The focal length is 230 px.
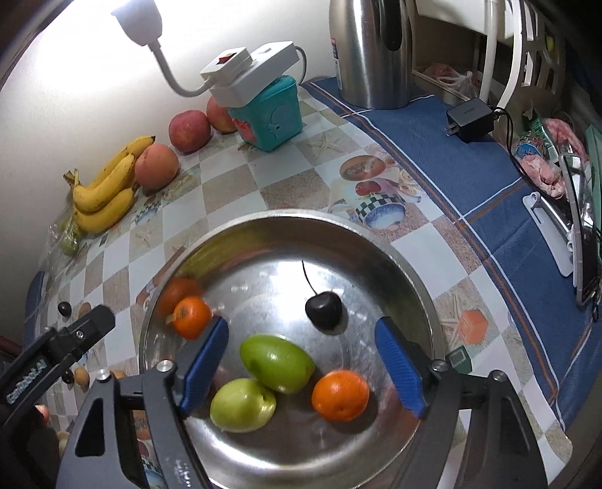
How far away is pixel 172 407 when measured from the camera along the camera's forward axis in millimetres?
50

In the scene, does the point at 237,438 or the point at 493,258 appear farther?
the point at 493,258

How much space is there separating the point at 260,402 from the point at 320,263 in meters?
0.12

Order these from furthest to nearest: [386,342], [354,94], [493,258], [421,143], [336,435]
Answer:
[354,94], [421,143], [493,258], [336,435], [386,342]

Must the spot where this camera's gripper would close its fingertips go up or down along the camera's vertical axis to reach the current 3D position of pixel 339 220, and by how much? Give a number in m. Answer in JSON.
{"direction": "up", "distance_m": 0.065}

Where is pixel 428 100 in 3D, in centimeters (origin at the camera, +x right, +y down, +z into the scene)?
(22.9, -28.2, 29.0)

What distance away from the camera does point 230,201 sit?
249mm

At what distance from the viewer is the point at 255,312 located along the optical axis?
18.8cm

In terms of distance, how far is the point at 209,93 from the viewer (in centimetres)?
31.7

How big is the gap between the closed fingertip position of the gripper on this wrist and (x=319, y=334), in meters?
0.05

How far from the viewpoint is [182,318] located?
0.539 ft

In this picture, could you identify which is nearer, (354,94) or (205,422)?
(205,422)

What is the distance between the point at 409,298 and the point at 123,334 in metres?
0.29

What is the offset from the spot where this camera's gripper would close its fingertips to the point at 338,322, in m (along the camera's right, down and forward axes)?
(0.028, 0.010, 0.036)

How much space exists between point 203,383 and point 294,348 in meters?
0.08

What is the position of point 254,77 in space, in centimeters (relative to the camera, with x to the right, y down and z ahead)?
(-4.7, -18.9, 18.2)

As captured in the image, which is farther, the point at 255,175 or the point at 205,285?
the point at 255,175

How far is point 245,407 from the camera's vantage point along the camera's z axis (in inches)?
4.81

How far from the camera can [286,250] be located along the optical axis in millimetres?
199

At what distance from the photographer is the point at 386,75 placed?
9.61 inches

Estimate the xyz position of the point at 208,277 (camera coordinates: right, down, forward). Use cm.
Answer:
(-8.4, 1.7, 20.0)

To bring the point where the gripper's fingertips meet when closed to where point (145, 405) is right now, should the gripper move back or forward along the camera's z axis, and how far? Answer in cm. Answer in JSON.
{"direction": "back", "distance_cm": 8.2}

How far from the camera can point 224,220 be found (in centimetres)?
23.7

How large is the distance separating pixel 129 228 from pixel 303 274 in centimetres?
27.7

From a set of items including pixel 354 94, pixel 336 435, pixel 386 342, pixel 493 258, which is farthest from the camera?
pixel 354 94

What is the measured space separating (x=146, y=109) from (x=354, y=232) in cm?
42.8

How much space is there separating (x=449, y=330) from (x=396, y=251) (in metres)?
0.08
